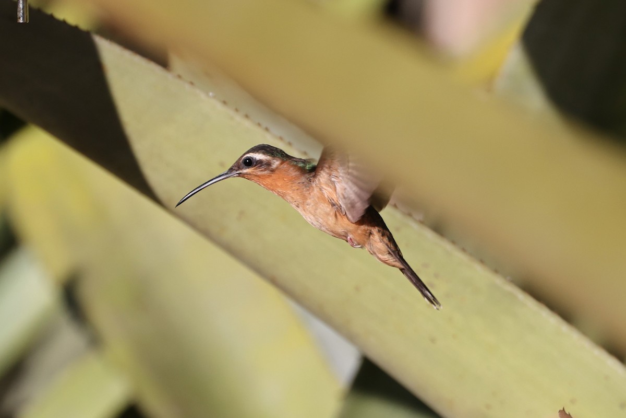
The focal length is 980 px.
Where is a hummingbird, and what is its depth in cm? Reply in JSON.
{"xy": [326, 198], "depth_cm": 42.3}
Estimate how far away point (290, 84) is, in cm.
22.6
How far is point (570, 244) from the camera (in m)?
0.217
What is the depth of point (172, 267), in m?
0.559
